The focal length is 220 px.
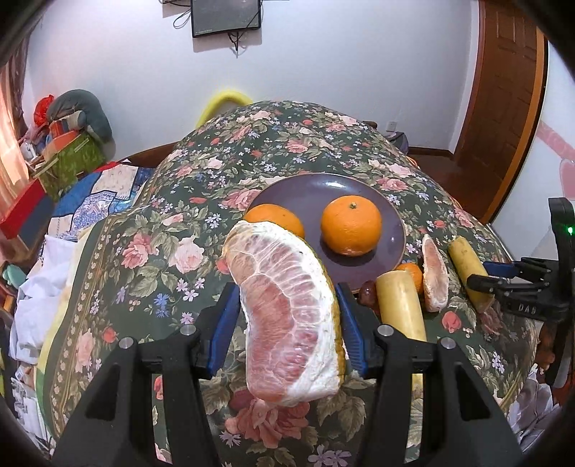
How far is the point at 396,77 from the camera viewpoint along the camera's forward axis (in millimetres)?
1236

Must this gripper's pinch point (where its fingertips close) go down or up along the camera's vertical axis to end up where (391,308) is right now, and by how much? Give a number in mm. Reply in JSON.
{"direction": "down", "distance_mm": 24}

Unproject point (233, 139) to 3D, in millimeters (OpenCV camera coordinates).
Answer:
(-136, -230, 504)

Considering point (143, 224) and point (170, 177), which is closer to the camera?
point (143, 224)

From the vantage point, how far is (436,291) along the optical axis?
0.535ft

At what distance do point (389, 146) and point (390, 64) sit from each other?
125.4cm

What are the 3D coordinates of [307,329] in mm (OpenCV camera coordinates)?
(8, 43, 91)

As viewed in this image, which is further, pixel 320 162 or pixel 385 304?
pixel 320 162

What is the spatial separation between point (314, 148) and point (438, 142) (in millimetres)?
2096

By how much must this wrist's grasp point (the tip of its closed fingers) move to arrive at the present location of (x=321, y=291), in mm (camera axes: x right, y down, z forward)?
(16, -6, -29)

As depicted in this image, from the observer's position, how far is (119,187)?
669 mm

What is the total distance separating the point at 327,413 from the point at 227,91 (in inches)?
60.08

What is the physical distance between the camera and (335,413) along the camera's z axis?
120 millimetres

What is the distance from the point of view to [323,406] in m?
0.124

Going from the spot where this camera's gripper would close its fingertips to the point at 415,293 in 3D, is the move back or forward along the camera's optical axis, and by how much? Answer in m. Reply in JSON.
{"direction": "forward", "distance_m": 0.020}

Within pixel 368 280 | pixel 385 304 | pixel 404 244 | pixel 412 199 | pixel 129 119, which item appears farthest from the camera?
pixel 129 119

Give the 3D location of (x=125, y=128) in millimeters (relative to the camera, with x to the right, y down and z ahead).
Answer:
(-1138, -725, 1115)

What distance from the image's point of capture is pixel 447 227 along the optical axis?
290 millimetres

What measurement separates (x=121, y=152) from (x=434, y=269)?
1.850 m

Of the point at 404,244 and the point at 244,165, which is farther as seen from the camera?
the point at 244,165

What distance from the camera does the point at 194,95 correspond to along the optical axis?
1.128 metres

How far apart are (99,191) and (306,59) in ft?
4.483

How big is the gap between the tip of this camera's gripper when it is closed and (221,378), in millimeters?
94

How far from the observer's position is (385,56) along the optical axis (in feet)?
3.633

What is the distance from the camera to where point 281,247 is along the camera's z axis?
12.2 cm

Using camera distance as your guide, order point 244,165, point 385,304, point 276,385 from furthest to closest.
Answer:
point 244,165 > point 385,304 > point 276,385

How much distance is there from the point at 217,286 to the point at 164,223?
0.413 feet
